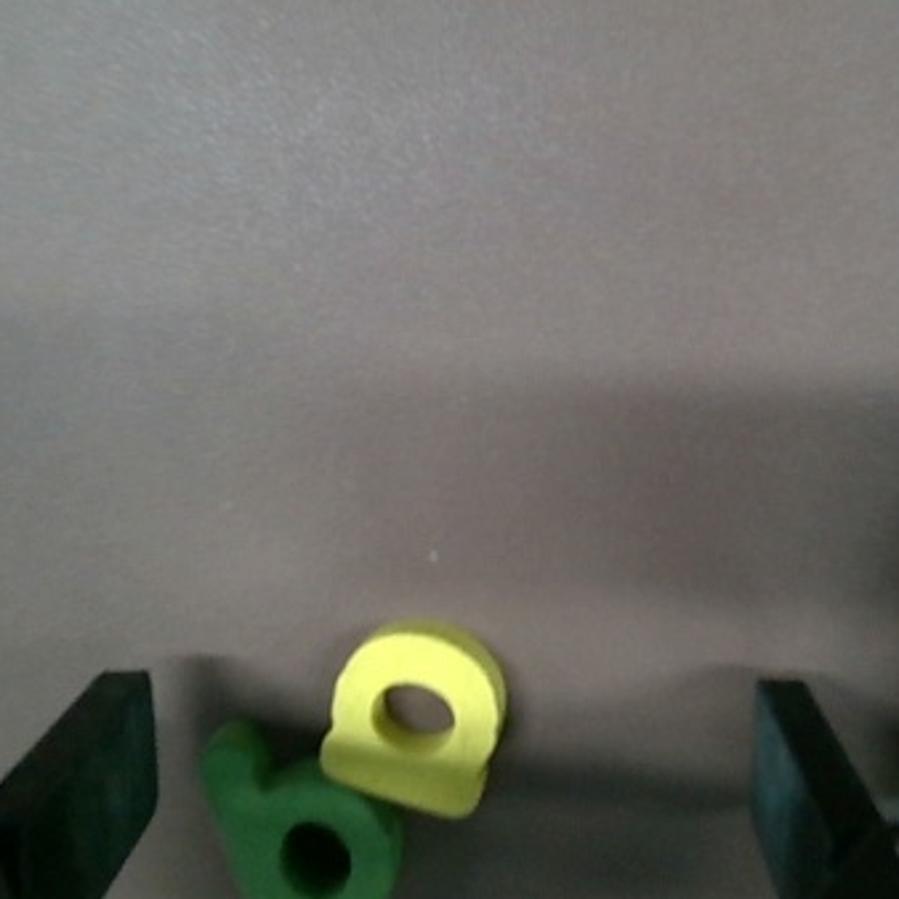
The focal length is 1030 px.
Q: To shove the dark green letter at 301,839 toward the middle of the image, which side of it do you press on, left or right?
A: left
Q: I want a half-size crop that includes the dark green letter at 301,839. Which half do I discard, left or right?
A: right
